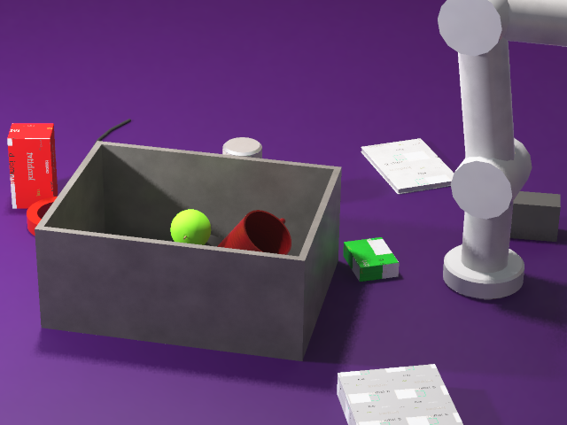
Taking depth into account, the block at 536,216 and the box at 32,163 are 85 cm apart.
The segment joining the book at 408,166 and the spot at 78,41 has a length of 88 cm.
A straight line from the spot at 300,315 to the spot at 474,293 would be 33 cm long.
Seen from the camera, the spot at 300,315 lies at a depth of 232 cm.
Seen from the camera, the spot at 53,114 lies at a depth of 308 cm.
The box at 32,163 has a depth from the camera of 271 cm.
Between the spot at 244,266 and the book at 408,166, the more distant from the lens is the book at 408,166.
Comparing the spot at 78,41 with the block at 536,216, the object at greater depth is the spot at 78,41.
